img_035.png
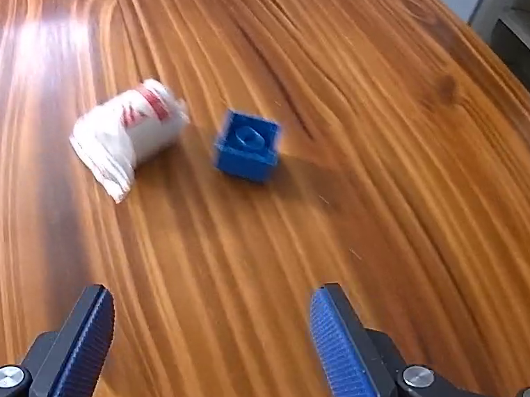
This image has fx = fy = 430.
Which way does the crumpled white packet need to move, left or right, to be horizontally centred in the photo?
right
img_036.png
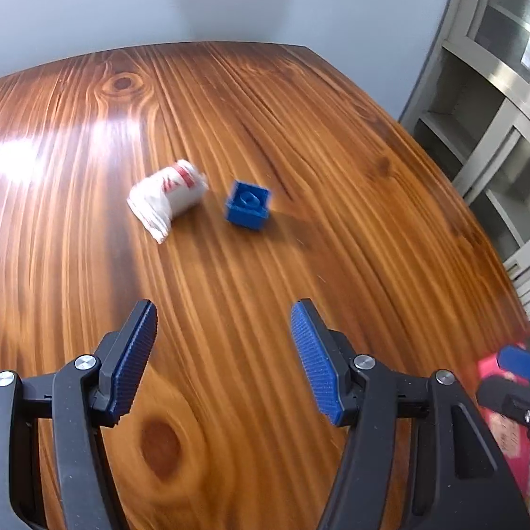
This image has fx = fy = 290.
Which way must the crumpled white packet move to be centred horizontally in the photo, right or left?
right
